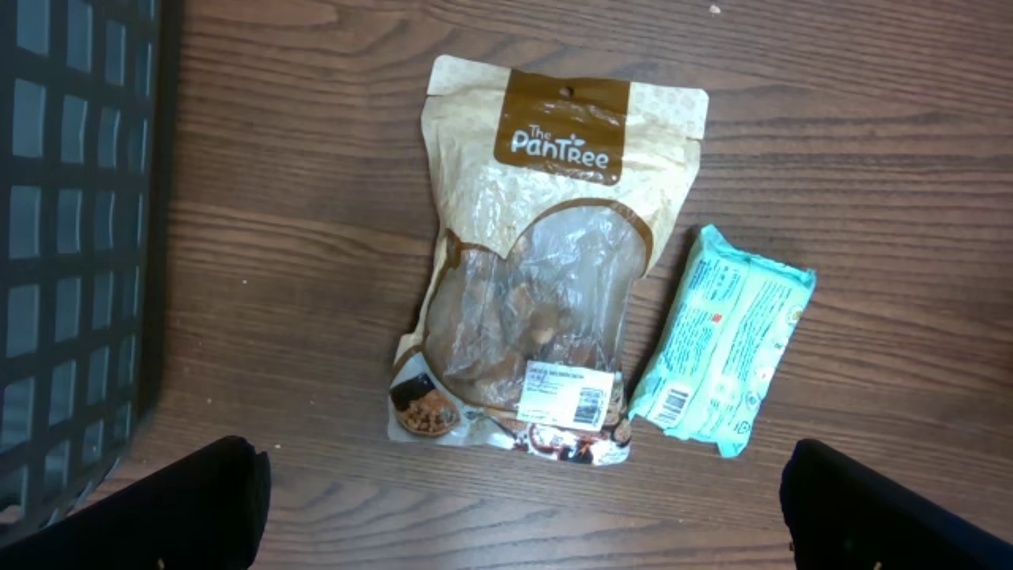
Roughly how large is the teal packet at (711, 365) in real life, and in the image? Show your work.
Physical size ≈ 11.8 cm
Endpoints: (680, 438), (759, 255)
Size in the image = √((759 − 680)² + (438 − 255)²) = 199 px
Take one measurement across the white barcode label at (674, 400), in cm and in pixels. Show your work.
Physical size ≈ 2.7 cm
Endpoints: (660, 425), (683, 387)
Size in the image = √((683 − 660)² + (425 − 387)²) = 44 px
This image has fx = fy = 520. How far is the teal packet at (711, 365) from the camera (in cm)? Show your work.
Depth = focal length × physical size / size in the image = 520 × 11.8 / 199 = 30.8 cm
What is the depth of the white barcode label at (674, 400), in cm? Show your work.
Depth = focal length × physical size / size in the image = 520 × 2.7 / 44 = 31.9 cm
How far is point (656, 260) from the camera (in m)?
0.30
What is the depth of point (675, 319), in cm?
29.9
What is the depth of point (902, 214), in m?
0.32
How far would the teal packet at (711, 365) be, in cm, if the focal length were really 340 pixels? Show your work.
Depth = focal length × physical size / size in the image = 340 × 11.8 / 199 = 20.2 cm
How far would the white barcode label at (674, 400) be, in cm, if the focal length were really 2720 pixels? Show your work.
Depth = focal length × physical size / size in the image = 2720 × 2.7 / 44 = 166.9 cm
